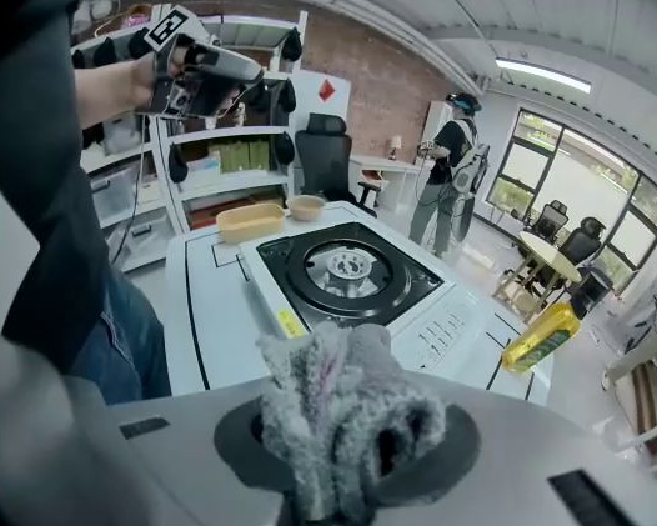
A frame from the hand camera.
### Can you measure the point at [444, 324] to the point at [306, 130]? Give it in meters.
1.69 m

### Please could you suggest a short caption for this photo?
Gripper holding a cloth near a stove

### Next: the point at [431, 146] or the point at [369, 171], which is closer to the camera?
the point at [431, 146]

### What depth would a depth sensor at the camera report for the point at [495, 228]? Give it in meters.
3.19 m

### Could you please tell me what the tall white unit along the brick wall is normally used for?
Storing things on shelves

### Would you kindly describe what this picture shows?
A grey fluffy cloth is held in front of a white table with a portable stove, two tan bowls and a yellow bottle, while a person wearing a backpack stands in the bright room behind.

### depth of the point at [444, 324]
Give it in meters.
0.20 m

